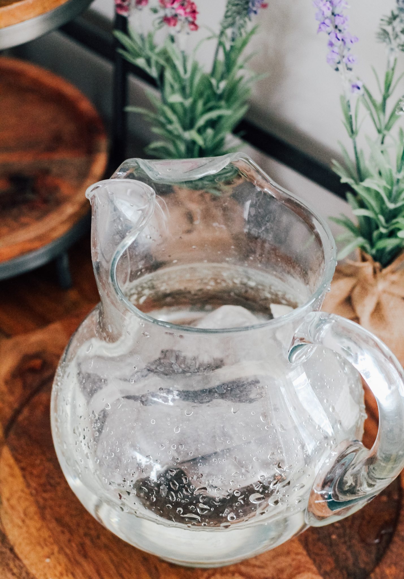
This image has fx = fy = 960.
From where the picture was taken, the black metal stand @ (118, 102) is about 78.7 centimetres away.
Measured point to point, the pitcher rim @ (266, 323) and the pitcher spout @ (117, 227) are 9.5 centimetres apart.
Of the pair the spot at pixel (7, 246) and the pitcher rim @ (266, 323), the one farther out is the spot at pixel (7, 246).
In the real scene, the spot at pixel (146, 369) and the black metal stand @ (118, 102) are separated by 37.5 centimetres, point to point.
